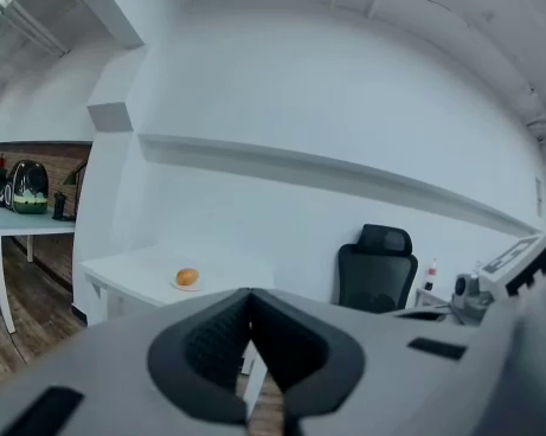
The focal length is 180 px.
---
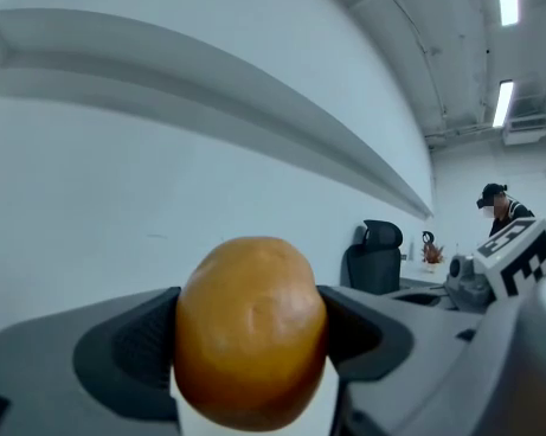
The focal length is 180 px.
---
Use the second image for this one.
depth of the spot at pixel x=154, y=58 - 291 mm.
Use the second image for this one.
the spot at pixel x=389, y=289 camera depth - 1001 mm.
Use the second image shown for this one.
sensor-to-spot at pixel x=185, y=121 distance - 408 mm.
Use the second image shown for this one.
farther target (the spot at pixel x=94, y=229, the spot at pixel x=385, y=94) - The spot at pixel x=385, y=94.
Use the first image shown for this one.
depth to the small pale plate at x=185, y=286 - 659 mm.
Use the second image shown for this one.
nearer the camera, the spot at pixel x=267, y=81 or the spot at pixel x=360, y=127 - The spot at pixel x=267, y=81.
